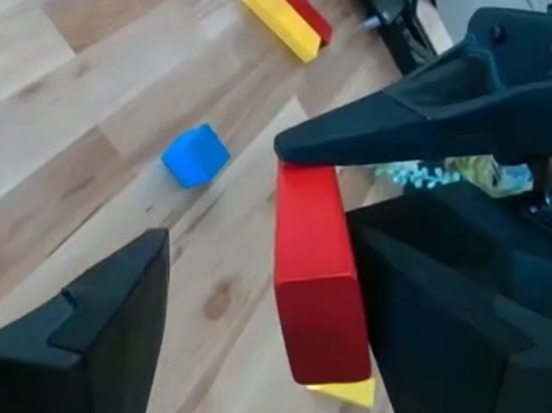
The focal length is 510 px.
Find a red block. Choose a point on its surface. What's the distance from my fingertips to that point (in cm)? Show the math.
Where the fingertips would meet: at (269, 255), depth ≈ 11.0 cm
Red block: at (317, 288), depth ≈ 8.8 cm
Ahead = object depth - fingertip depth = 8.8 - 11.0 = -2.2 cm
Right of the fingertips ≈ 0.7 cm
Down from the fingertips ≈ 0.2 cm
Distance = √(ahead² + right² + down²) = √((-2.2)² + 0.7² + 0.2²) = 2.3 cm
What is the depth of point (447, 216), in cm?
15.2
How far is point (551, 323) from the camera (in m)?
0.067
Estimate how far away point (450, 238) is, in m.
0.145
